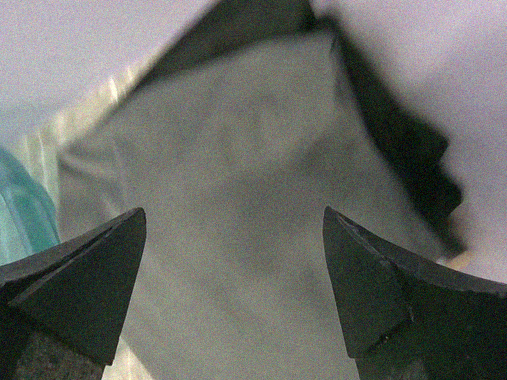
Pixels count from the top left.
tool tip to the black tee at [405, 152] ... 12.4 centimeters
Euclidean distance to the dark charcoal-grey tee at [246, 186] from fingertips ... 6.8 centimeters
